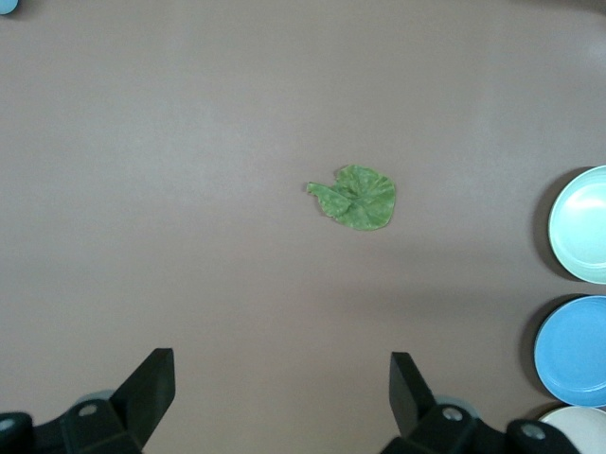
Is the blue plate at (573, 350) most distant from the right or left edge of the photo?

Left

Say someone nudges the blue plate at (573, 350) straight toward the middle of the picture. Would it slide left or right?

Left

